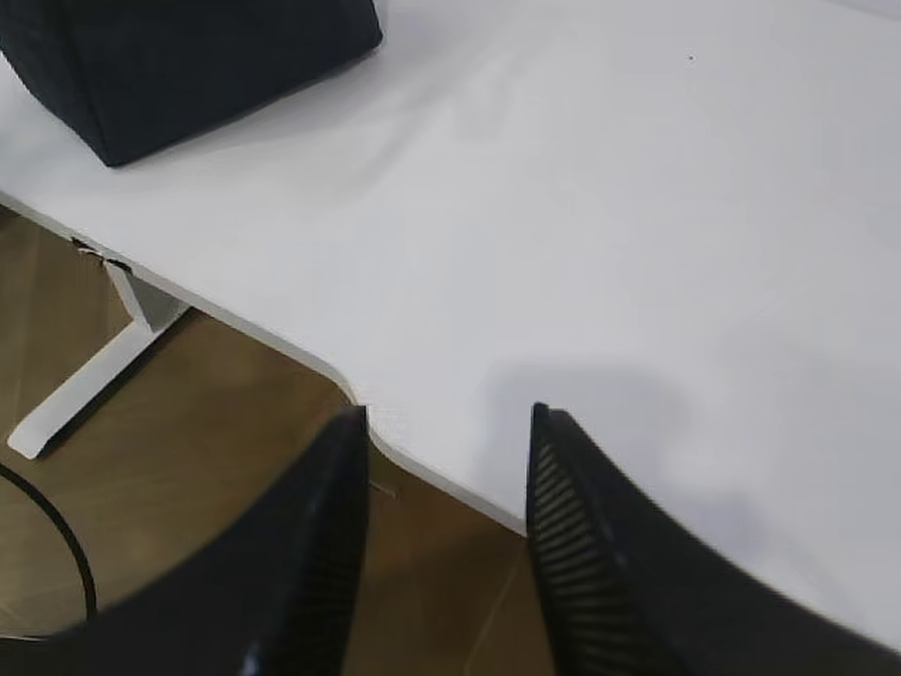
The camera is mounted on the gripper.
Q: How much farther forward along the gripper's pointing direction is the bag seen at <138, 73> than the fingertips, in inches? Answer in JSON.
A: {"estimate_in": 14.0}
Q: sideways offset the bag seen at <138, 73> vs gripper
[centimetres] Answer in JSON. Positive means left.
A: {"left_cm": 18.2}
